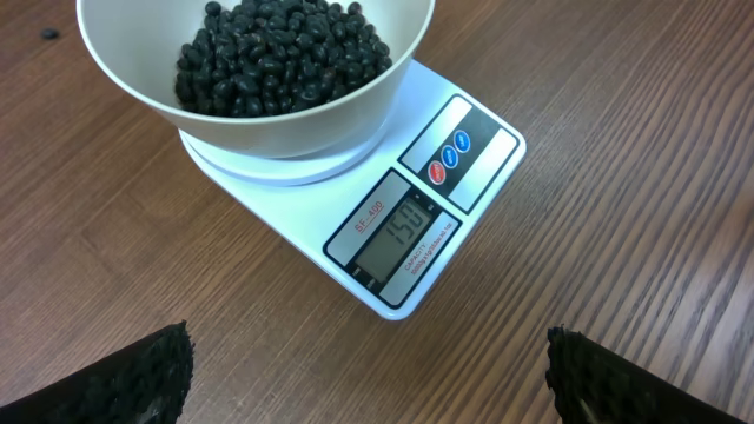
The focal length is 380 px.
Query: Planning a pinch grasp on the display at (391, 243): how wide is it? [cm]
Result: About 1.9 centimetres, judging by the image.
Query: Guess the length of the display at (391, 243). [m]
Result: Somewhere around 0.051 metres.
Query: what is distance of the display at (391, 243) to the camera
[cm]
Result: 22.5 centimetres or so.
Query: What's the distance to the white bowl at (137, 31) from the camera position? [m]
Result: About 0.205 metres from the camera.
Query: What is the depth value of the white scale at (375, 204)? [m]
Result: About 0.229 metres.
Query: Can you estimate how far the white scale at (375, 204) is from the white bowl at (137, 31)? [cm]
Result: Around 16.1 centimetres.
